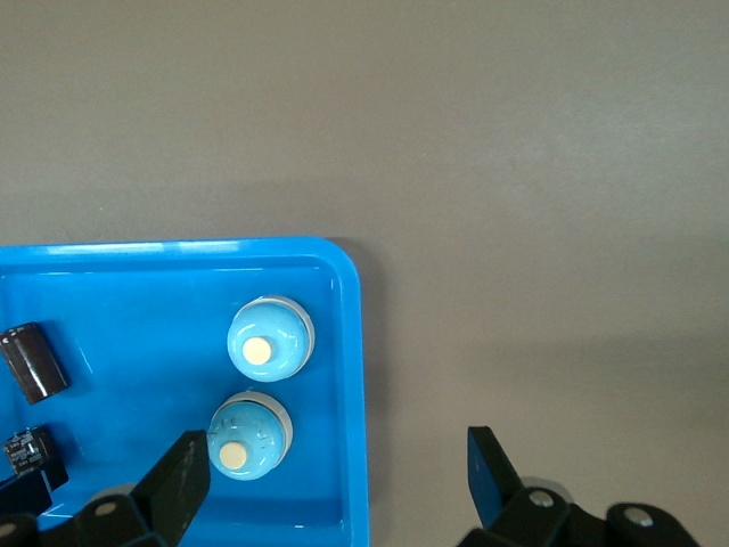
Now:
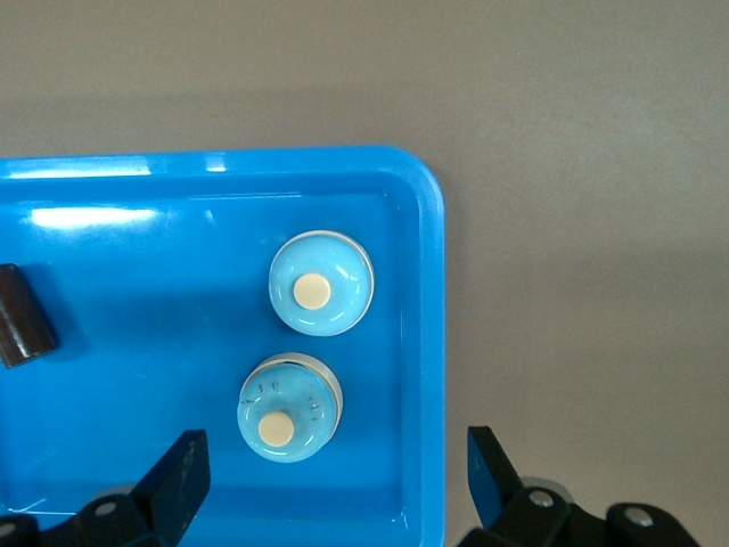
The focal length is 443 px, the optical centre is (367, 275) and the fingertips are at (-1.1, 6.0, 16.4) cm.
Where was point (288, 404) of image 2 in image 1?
[242, 436]
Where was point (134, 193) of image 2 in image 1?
[127, 268]
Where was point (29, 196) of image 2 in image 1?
[46, 269]
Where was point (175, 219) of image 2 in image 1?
[158, 288]
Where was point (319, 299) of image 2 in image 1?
[263, 356]
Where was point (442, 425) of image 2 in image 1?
[363, 452]
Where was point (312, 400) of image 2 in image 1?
[262, 432]
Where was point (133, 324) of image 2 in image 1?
[128, 369]
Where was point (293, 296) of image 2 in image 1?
[243, 354]
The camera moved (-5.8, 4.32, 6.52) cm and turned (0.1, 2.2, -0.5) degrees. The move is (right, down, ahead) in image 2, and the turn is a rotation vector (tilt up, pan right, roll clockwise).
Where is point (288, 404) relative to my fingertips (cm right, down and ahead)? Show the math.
In image 1: (242, 436)
Lens distortion: small
Corrected for the turn = (242, 436) rotated by (-0.1, -2.2, 0.5) degrees = (222, 438)
Parallax in x = 222 - 288 = -66 px
Pixels from centre = 222 - 367 = -145 px
Depth = (focal length * move right - pixels from centre * move ahead) / parallax = (443 * (-5.8) - (-145) * 6.52) / (-66) = (-2569.4 - (-945.4)) / (-66) = -1624 / (-66) = 24.6 cm
Right of the camera = (x - centre x) * depth / focal length = (288 - 367) * 24.6 / 443 = -4.4 cm
Down from the camera = (y - centre y) * depth / focal length = (404 - 275) * 24.6 / 443 = 7.2 cm
Offset = (right, down, depth) - fingertips = (-4.4, 7.2, 24.6) - (-1.1, 6.0, 16.4) = (-3.3, 1.2, 8.2) cm
Is that point where the fingertips would close? no
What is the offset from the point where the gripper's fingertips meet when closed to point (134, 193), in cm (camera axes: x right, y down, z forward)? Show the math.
In image 1: (127, 268)
Lens distortion: small
Corrected for the turn = (127, 268) rotated by (-0.1, -2.2, 0.5) degrees = (105, 266)
Parallax in y = 266 - 193 = 73 px
Pixels from centre = 266 - 275 = -9 px
Depth = (focal length * move down - pixels from centre * move ahead) / parallax = (443 * 4.32 - (-9) * 6.52) / 73 = (1913.76 - (-58.68)) / 73 = 1972.44 / 73 = 27.0 cm
Right of the camera = (x - centre x) * depth / focal length = (134 - 367) * 27.0 / 443 = -14.2 cm
Down from the camera = (y - centre y) * depth / focal length = (193 - 275) * 27.0 / 443 = -5.0 cm
Offset = (right, down, depth) - fingertips = (-14.2, -5.0, 27.0) - (-1.1, 6.0, 16.4) = (-13.1, -11.0, 10.6) cm
Is that point where the fingertips would close? no
